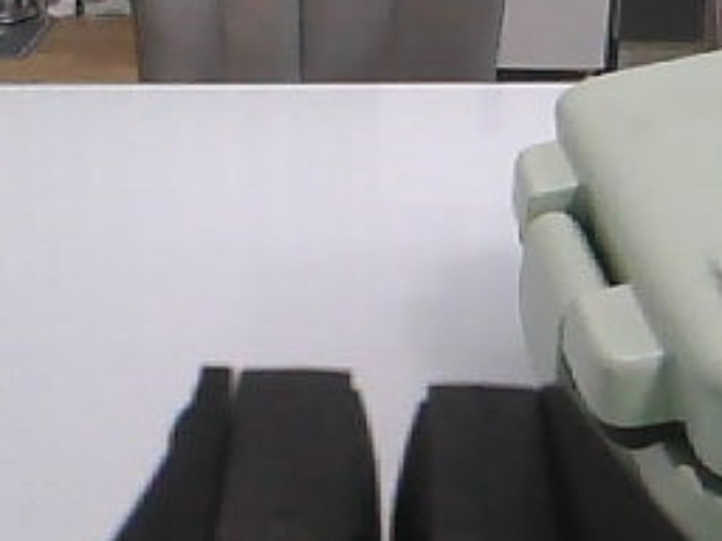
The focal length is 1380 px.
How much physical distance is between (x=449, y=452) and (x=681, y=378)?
285mm

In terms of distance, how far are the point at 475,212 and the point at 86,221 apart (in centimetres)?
19.6

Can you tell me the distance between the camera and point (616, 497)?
0.313ft

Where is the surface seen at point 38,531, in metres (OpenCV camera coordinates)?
(-0.104, 0.083, 0.459)

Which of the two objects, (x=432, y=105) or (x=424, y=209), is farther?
(x=432, y=105)

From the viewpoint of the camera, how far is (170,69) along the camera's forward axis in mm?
1643

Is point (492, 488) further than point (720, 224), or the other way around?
point (720, 224)

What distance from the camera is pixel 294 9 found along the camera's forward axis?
5.759 feet

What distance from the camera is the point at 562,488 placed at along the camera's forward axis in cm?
9.9

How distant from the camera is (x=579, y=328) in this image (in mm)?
416

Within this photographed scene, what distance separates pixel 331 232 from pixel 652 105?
8.20 inches

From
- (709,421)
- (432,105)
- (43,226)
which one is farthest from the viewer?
(432,105)

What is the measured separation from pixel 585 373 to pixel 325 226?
298mm

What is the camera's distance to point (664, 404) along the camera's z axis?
390 millimetres

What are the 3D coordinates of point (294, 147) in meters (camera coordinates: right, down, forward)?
(-0.038, -0.071, 0.798)

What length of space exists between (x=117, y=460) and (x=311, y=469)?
40.6 centimetres

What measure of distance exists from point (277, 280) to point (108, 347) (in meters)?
0.092

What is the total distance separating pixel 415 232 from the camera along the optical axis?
2.240ft

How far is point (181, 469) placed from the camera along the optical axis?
100mm

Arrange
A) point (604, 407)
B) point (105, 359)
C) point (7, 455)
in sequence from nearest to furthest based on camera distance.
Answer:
1. point (604, 407)
2. point (7, 455)
3. point (105, 359)

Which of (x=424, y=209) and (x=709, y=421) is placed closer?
(x=709, y=421)

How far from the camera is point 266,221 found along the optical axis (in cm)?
69.7

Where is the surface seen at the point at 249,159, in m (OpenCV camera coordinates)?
(-0.063, -0.063, 0.778)
